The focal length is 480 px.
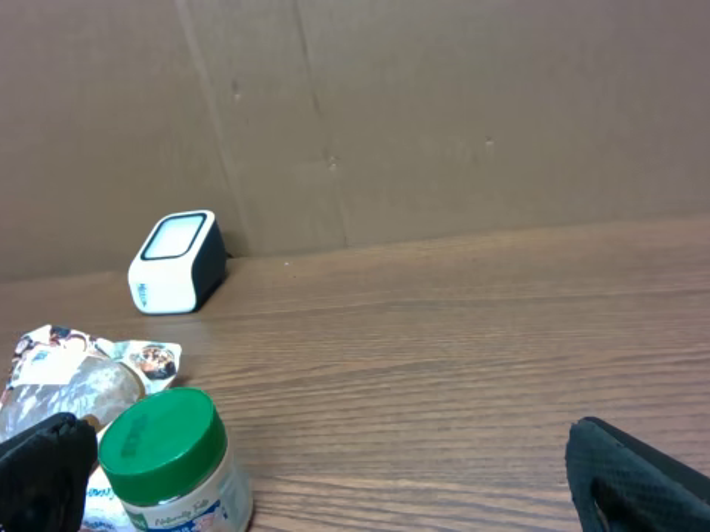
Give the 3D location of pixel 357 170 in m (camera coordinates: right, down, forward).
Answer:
(0.002, -0.121, 0.611)

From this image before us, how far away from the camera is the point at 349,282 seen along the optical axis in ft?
1.846

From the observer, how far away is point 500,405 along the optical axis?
34.8cm

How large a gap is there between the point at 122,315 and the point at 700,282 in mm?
630

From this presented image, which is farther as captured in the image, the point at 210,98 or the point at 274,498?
the point at 210,98

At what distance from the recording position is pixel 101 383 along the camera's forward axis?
0.389m

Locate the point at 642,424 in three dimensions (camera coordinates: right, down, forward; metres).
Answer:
(0.184, 0.102, 0.312)

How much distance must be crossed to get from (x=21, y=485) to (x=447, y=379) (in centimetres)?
34.0

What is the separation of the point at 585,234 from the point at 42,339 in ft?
1.887

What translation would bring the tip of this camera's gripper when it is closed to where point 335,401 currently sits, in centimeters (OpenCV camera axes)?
(-1.3, 7.4, 29.0)

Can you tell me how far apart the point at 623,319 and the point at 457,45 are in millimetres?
329

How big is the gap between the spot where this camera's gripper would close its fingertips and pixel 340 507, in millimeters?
233

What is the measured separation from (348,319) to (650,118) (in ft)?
1.278

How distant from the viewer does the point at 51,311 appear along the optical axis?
66.0cm

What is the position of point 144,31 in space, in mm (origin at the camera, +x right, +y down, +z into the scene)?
(-263, -293, 584)

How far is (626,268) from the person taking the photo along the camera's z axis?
481 mm

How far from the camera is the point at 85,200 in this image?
72.0cm

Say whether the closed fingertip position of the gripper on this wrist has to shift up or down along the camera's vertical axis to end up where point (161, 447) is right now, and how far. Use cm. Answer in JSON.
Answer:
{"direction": "down", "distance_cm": 6.3}

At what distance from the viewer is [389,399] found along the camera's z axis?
1.231 ft

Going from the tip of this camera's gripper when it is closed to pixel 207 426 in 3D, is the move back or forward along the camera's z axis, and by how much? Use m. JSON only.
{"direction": "forward", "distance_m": 0.165}

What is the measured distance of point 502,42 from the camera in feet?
1.689

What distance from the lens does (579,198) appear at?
0.574 metres

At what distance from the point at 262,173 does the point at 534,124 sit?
0.342 meters

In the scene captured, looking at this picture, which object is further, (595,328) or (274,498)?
(595,328)

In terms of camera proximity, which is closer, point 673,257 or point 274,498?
point 274,498

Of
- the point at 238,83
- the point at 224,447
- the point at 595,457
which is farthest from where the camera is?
the point at 238,83

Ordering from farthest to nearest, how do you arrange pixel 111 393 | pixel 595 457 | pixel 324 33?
pixel 324 33 > pixel 111 393 > pixel 595 457
